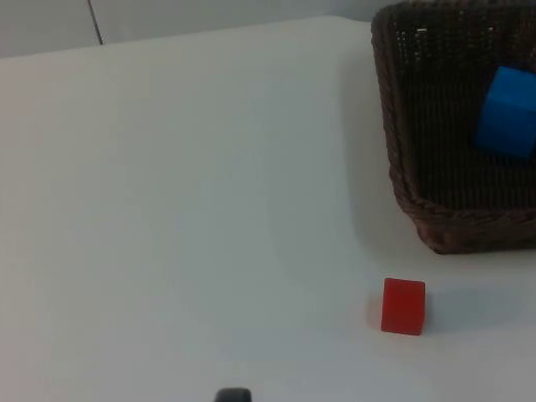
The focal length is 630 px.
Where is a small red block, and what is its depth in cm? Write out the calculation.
Position in the image: (404, 296)
Edges: (401, 334), (406, 280)
Apparent size = sqrt((406 - 401)**2 + (334 - 280)**2) = 54 px
True size ~ 3.9 cm
Distance = focal length * true size / apparent size = 630 * 3.9 / 54 = 45.5 cm
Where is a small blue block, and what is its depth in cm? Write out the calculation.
Position in the image: (518, 99)
Edges: (502, 153), (526, 71)
Apparent size = sqrt((526 - 502)**2 + (153 - 71)**2) = 85 px
True size ~ 6.9 cm
Distance = focal length * true size / apparent size = 630 * 6.9 / 85 = 51.1 cm
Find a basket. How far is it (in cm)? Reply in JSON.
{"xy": [470, 199], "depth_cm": 52.8}
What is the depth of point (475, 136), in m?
0.56
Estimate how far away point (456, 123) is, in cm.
59.0
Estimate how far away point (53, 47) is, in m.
0.71
